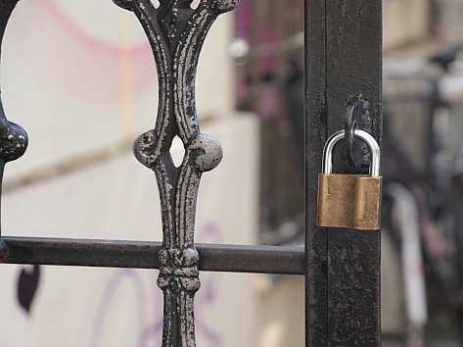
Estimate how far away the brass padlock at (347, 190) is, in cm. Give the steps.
Endpoints: (355, 129), (351, 229)
Physical size ≈ 6.3 cm
Apparent size = √((355 - 351)² + (229 - 129)²) = 100 px
Focal length ≈ 1780 px
Depth = focal length · physical size / apparent size = 1780 · 6.3 / 100 = 112.1 cm
